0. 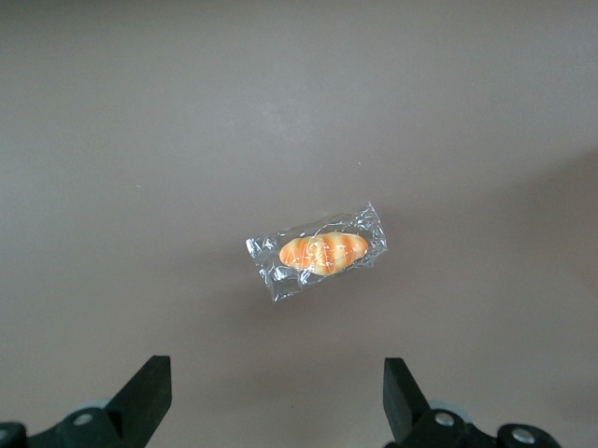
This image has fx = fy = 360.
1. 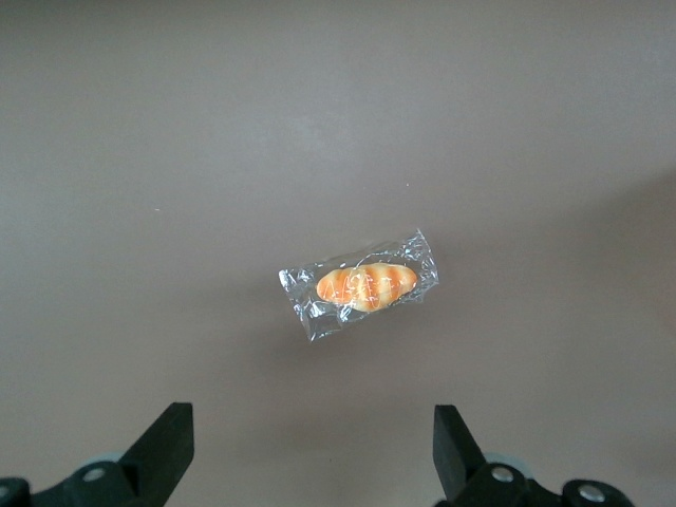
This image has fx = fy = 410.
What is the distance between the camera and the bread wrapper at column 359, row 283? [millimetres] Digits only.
533

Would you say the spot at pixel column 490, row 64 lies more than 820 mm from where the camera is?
no

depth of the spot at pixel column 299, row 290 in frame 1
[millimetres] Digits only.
565

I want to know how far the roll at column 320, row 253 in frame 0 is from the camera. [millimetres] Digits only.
533

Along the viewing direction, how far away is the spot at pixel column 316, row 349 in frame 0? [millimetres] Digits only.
597

